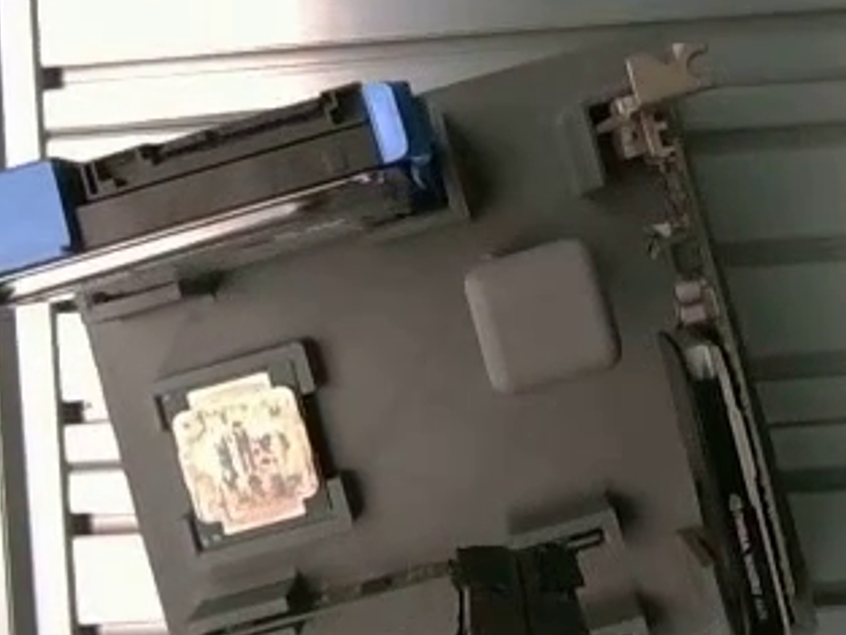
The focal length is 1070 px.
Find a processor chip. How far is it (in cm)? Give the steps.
Pixel: (247, 460)
Opposite edges: (228, 385), (263, 524)
Size in pixels = √((263 - 228)² + (524 - 385)²) = 143 px
Physical size ≈ 4.8 cm
Distance from the camera = focal length · physical size / size in pixels = 1070 · 4.8 / 143 = 35.9 cm
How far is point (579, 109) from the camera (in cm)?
33.0
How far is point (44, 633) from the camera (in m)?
0.377
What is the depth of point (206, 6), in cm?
37.7
